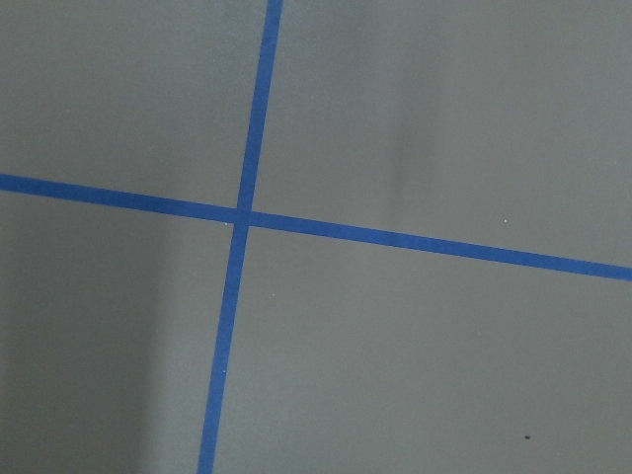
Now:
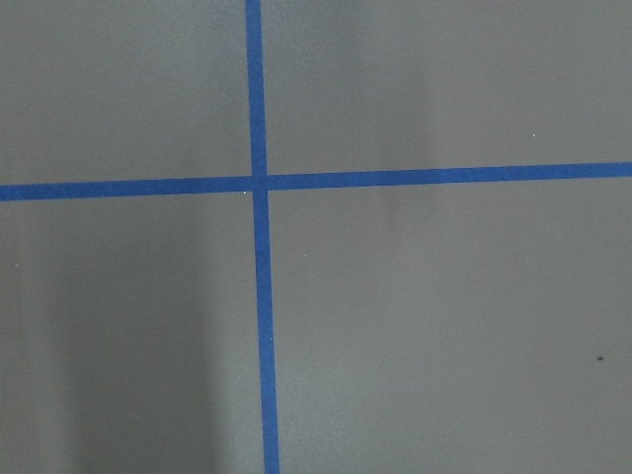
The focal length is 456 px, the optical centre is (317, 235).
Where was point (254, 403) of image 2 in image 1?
[195, 432]
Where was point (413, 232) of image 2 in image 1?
[379, 291]
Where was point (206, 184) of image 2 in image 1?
[190, 208]
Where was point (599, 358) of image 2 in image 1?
[526, 437]
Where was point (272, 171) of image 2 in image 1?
[257, 207]
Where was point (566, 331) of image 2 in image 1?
[501, 407]
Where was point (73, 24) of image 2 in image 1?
[86, 24]
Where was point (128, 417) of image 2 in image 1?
[64, 427]
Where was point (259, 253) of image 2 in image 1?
[228, 285]
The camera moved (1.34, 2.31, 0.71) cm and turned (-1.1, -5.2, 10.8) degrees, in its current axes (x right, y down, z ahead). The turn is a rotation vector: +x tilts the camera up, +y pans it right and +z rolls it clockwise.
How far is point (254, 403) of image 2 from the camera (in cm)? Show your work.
Match in image 1: (195, 432)
Lens distortion: small
Without the rotation = (195, 432) rotated by (1.1, 5.2, -10.8) degrees = (276, 434)
Parallax in y = 434 - 403 = 31 px
Pixels from centre = 434 - 235 = 199 px
Depth = (focal length × move down - pixels from centre × move ahead) / parallax = (456 × 2.31 - 199 × 0.71) / 31 = (1053.36 - 141.29) / 31 = 912.07 / 31 = 29.4 cm
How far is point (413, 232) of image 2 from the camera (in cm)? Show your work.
Match in image 1: (379, 291)
Lens distortion: small
Without the rotation = (379, 291) rotated by (1.1, 5.2, -10.8) degrees = (430, 266)
Parallax in y = 266 - 232 = 34 px
Pixels from centre = 266 - 235 = 31 px
Depth = (focal length × move down - pixels from centre × move ahead) / parallax = (456 × 2.31 - 31 × 0.71) / 34 = (1053.36 - 22.01) / 34 = 1031.35 / 34 = 30.3 cm
